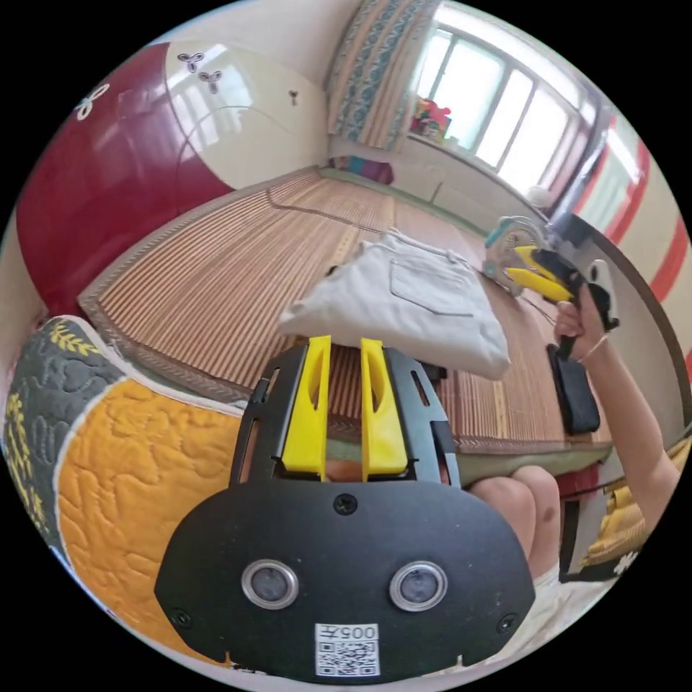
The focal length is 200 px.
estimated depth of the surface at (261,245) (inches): 21.1
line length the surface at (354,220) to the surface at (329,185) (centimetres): 59.3
